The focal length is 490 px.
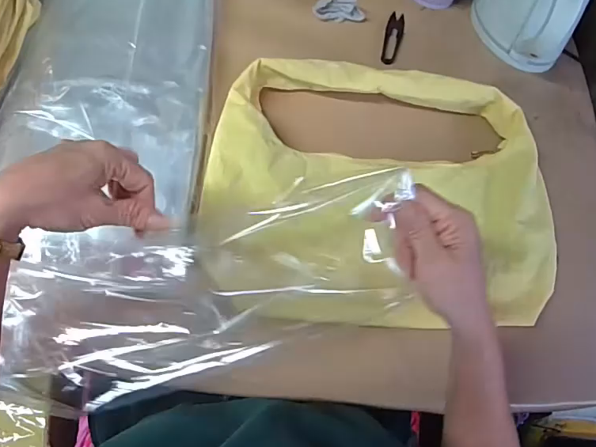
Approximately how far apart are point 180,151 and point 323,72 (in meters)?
0.175

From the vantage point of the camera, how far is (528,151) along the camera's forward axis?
1.677 feet

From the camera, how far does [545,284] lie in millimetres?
473

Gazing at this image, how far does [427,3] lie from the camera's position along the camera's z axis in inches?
24.37

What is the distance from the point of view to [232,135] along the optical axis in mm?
473

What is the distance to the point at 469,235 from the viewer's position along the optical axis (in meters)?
0.341

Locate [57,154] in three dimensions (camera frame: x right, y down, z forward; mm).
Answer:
(-154, -44, 284)

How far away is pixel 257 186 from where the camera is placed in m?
0.469

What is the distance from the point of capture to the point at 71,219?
0.951 ft

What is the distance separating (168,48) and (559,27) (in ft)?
1.526

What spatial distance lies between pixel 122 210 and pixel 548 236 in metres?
0.438

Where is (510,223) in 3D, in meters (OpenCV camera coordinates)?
(0.229, 0.003, 0.486)

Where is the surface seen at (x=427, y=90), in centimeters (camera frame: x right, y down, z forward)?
(15.0, -14.2, 51.6)

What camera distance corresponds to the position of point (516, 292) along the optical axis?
18.28 inches

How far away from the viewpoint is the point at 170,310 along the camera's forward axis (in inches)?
15.20
